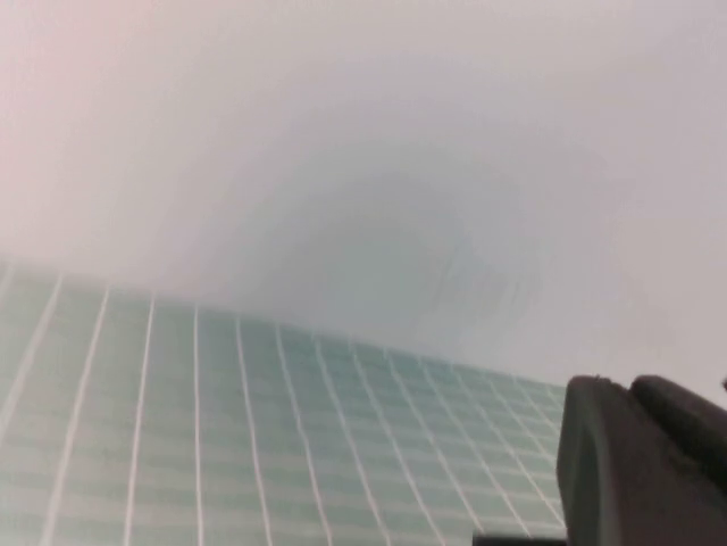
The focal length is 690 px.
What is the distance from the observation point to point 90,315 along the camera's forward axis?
690 millimetres

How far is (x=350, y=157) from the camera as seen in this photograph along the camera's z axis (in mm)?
748

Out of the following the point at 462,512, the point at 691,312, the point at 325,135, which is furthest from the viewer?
the point at 691,312

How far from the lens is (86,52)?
65.0 cm

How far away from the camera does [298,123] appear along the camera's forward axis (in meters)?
0.719

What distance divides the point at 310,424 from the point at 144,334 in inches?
7.66

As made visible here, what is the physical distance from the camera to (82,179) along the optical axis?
704 mm

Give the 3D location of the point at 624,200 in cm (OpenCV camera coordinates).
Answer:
(32.7, -10.9, 85.9)

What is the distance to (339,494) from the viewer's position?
55.7 centimetres

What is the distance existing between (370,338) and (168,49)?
15.80 inches

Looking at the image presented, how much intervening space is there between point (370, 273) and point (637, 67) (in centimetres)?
37.8

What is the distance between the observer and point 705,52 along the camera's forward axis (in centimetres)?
79.2

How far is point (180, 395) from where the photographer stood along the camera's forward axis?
614 mm

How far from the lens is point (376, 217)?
0.789 metres

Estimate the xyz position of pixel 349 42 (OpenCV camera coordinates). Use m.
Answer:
(-0.011, -0.246, 0.693)

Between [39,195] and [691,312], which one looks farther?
[691,312]

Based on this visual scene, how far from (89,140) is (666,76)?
633mm

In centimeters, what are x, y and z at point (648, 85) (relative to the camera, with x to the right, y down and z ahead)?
(32.8, -23.1, 79.3)

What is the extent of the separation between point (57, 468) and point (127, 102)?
0.363 meters

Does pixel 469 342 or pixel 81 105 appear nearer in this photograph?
pixel 81 105

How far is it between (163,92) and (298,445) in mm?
365

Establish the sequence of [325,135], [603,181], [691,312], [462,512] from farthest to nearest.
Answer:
[691,312]
[603,181]
[325,135]
[462,512]

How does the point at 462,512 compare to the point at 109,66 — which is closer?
the point at 462,512
